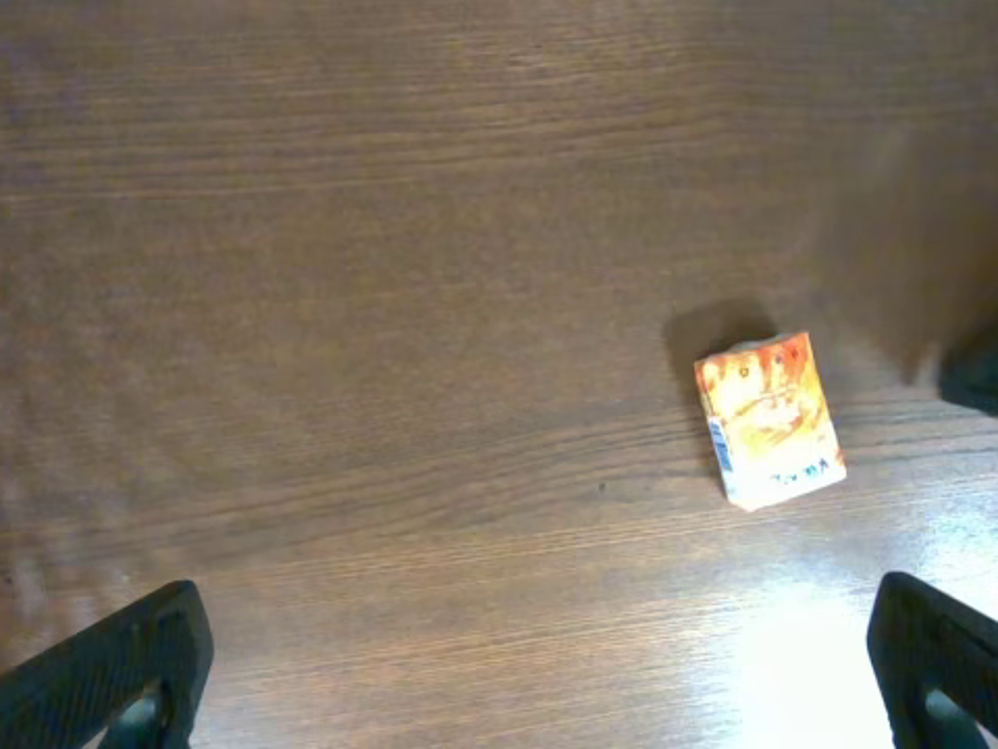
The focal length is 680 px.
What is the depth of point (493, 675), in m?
0.340
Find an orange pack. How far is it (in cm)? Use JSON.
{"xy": [762, 396], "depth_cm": 31.5}
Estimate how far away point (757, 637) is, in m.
0.353
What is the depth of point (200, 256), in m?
0.318
